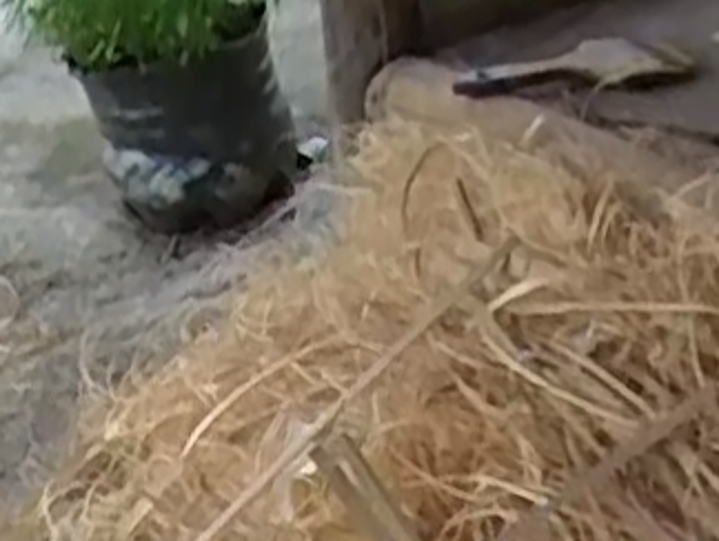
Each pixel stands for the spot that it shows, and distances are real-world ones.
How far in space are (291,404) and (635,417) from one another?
0.938ft

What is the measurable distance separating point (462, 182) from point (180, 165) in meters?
0.515

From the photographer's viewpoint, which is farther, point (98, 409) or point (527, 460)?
point (98, 409)

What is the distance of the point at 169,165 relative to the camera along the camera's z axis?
1.490 metres

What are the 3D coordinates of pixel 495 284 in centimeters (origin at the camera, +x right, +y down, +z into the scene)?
(9.2, 1.0, 93.2)

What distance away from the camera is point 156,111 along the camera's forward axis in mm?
1437

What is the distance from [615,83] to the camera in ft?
4.110

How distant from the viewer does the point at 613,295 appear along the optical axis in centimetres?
84.7

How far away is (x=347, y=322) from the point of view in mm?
1061

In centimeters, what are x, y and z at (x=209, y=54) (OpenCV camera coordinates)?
(-15.2, -22.0, 138.8)

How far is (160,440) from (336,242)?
0.228m

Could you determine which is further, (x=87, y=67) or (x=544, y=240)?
(x=87, y=67)

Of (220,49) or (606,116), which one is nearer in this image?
(606,116)

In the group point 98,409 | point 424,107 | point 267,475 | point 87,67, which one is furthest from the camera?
point 87,67

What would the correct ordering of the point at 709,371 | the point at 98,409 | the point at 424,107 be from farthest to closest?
the point at 424,107 > the point at 98,409 > the point at 709,371

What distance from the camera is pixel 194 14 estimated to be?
1.365 m

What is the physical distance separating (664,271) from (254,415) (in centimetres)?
32.8

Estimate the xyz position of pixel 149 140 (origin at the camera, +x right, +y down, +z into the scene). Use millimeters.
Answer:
(-227, -140, 1473)

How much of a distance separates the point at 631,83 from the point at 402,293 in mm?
383

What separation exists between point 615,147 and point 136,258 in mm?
625

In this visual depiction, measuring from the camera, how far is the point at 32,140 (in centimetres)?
186.8

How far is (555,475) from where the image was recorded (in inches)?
32.63

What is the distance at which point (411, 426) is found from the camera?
87.3 centimetres
